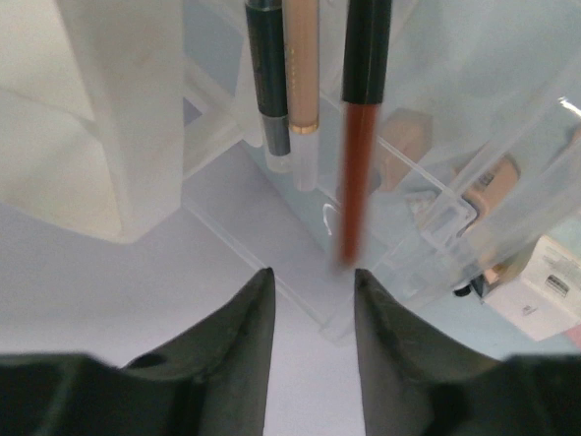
the makeup located at x=262, y=8 distance along gripper axis (inches) ... 3
the makeup located at x=262, y=8 side relative to gripper (left/right) ... left
